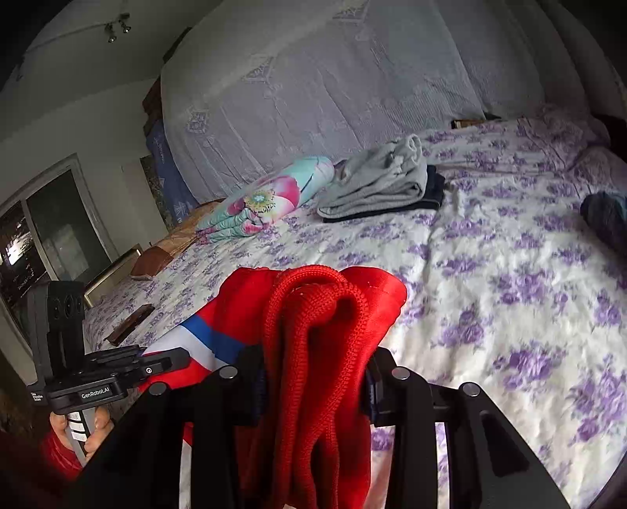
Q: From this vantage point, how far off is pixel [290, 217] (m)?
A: 0.684 m
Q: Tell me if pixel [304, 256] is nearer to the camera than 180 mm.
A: no
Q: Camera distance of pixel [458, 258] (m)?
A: 0.263 m
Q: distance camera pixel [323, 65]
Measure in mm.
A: 635 mm
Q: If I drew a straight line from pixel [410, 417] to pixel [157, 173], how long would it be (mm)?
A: 2117 mm
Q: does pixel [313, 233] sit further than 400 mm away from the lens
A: yes
